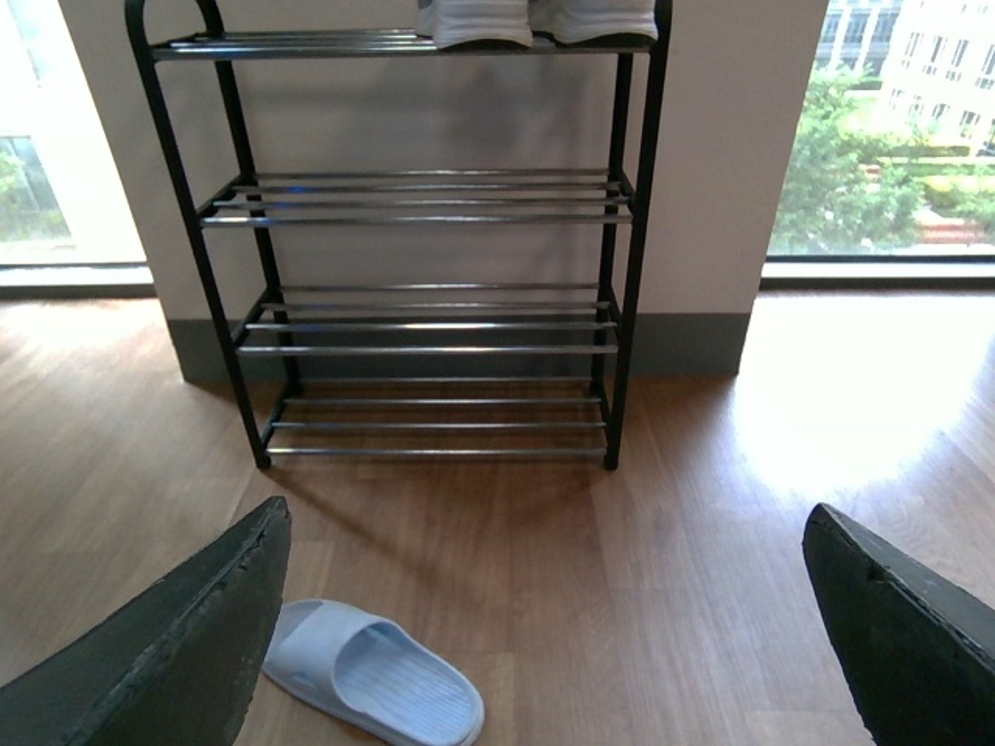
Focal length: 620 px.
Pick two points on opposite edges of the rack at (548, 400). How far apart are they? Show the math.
Actual span ≈ 52.0 cm
Edges: (187, 234), (645, 234)
Span in the image = 645 - 187 = 458 px
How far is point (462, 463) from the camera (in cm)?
87.9
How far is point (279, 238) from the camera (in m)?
0.947
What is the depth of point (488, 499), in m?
0.821
